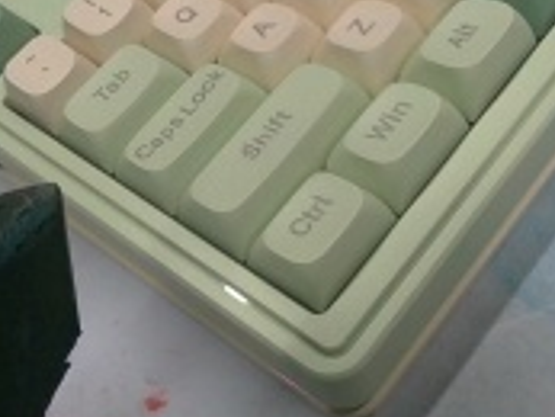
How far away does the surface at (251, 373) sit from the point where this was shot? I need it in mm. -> About 141 millimetres
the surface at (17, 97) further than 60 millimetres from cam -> Yep
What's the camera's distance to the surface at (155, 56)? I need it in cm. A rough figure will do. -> About 15 centimetres
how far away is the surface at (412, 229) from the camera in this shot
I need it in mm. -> About 123 millimetres
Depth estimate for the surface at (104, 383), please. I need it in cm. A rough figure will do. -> About 15 centimetres
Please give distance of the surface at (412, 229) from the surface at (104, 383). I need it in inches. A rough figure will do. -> About 3 inches
